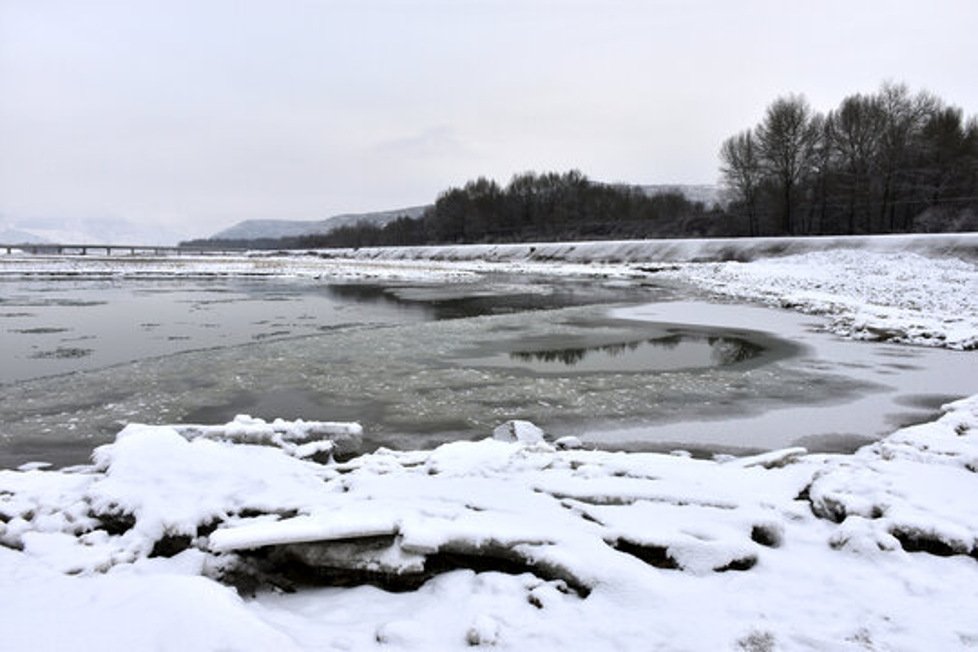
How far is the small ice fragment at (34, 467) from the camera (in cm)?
567.2
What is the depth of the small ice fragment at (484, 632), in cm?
301.6
